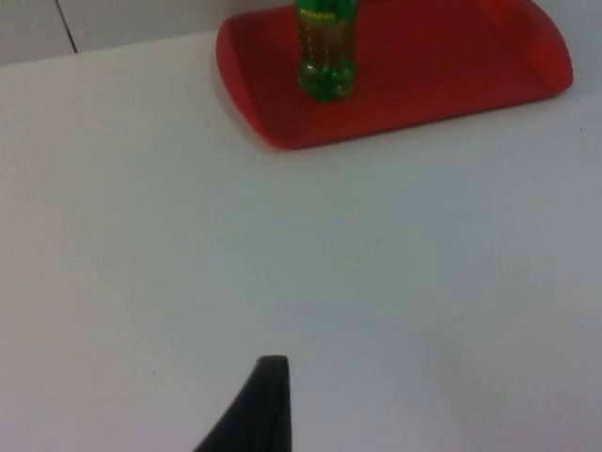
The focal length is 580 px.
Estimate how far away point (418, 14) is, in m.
0.731
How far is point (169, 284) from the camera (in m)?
0.482
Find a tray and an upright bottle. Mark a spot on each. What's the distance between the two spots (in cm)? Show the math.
Tray: pixel (422, 88), depth ≈ 63.6 cm
Upright bottle: pixel (326, 56), depth ≈ 58.9 cm
Difference across the image ≈ 10.9 cm
Depth difference = 63.6 − 58.9 = 4.7 cm
Total distance = √(difference across the image² + depth difference²) = √(10.9² + 4.7²) = 11.9 cm
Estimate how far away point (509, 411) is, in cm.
40.8
